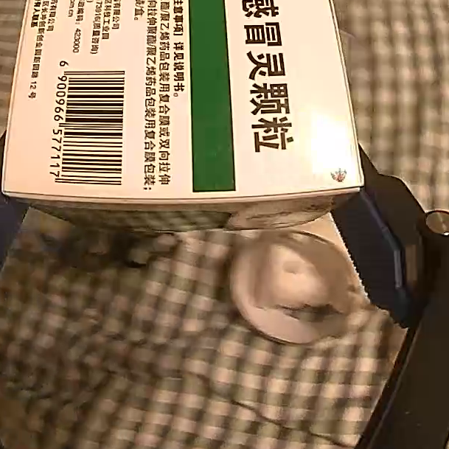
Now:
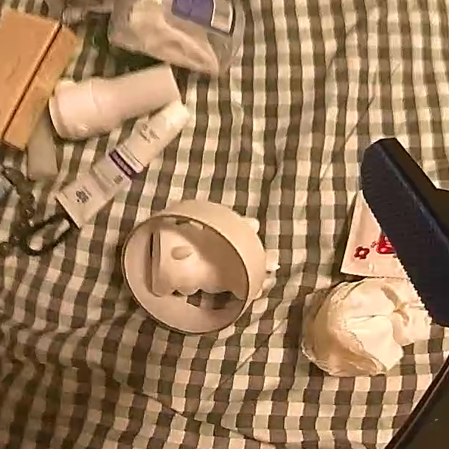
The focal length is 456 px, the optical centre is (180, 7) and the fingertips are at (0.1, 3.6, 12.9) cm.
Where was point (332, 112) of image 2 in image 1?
[428, 136]
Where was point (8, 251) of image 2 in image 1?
[107, 264]
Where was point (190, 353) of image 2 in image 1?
[288, 363]
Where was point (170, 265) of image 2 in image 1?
[278, 279]
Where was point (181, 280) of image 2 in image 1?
[288, 294]
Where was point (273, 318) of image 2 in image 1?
[368, 330]
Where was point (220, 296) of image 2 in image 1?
[321, 309]
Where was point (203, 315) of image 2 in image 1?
[302, 327]
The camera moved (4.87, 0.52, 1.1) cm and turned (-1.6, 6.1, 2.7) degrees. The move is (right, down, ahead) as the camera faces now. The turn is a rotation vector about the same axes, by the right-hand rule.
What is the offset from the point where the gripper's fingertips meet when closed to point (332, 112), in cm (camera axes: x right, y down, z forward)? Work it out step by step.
In image 1: (428, 136)
Lens distortion: too large to triangulate
Depth ≈ 30.9 cm
Right of the camera ≈ 10.9 cm
Down from the camera ≈ 7.5 cm
Offset = (right, down, depth) − fingertips = (10.9, 7.5, 30.9) − (0.1, 3.6, 12.9) = (10.8, 3.9, 18.0) cm
Between the fingers? no
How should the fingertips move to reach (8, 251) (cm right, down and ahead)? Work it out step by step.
In image 1: (107, 264)
Lens distortion: too large to triangulate
Depth ≈ 28.3 cm
Right of the camera ≈ -12.7 cm
Down from the camera ≈ 18.0 cm
Offset = (right, down, depth) − fingertips = (-12.7, 18.0, 28.3) − (0.1, 3.6, 12.9) = (-12.8, 14.4, 15.4) cm
Between the fingers? no
